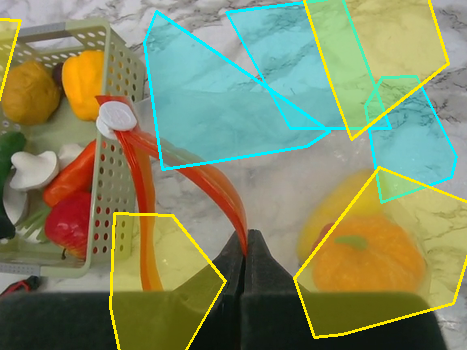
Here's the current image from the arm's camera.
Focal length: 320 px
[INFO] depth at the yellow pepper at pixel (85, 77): 37.3 cm.
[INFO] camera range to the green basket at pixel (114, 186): 37.3 cm.
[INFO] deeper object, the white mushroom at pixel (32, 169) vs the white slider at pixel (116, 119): The white mushroom.
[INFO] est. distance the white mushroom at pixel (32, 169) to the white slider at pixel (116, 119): 33.8 cm.
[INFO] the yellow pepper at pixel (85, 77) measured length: 7.9 cm.
